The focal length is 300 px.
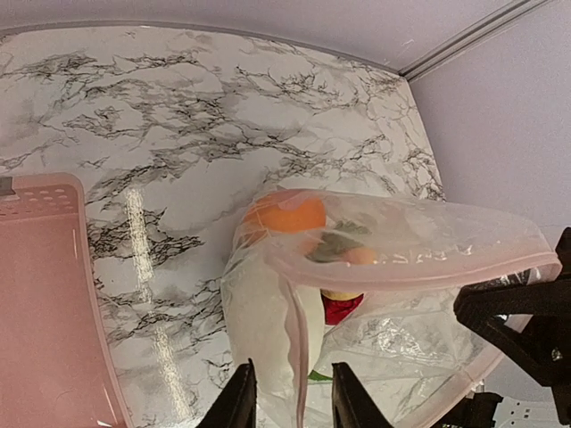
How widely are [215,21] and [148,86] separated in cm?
17.6

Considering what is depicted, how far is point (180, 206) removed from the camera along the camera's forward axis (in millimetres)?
324

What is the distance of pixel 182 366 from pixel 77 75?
368mm

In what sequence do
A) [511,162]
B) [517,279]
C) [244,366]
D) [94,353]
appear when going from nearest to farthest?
[244,366] → [517,279] → [94,353] → [511,162]

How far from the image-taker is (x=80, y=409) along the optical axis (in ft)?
0.70

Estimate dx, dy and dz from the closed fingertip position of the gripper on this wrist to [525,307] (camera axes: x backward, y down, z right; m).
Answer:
(-0.012, -0.013, 0.106)

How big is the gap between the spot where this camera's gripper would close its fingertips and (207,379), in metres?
0.26

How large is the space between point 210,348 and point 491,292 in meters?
0.29

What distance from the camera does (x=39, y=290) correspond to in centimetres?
22.2

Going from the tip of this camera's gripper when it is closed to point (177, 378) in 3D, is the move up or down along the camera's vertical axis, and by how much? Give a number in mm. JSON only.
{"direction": "down", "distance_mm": 118}

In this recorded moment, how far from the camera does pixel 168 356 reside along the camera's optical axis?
0.921 feet

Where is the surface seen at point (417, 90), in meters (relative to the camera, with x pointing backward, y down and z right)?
(-0.682, -0.333, 0.325)

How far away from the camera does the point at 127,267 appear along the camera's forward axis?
11.02 inches

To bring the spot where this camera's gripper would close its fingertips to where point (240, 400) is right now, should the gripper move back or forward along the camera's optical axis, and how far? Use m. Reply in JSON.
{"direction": "back", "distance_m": 0.022}

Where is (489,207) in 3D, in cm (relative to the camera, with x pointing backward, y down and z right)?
(-57.9, -2.9, 44.8)

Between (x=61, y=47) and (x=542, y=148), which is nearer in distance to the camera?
(x=61, y=47)

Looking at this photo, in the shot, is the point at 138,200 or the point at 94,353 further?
the point at 138,200

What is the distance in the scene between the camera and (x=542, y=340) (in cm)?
11.2

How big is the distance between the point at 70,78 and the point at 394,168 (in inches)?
21.52

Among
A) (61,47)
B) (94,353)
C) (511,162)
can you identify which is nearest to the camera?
(94,353)

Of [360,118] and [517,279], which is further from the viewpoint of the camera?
[360,118]

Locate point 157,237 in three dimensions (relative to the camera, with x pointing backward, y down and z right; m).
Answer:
(-0.304, 0.019, -0.144)

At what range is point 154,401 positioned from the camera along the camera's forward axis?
0.852 ft

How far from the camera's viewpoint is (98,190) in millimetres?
278

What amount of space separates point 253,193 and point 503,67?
1.971 ft

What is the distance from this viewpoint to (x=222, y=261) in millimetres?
337

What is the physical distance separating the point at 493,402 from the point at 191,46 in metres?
0.78
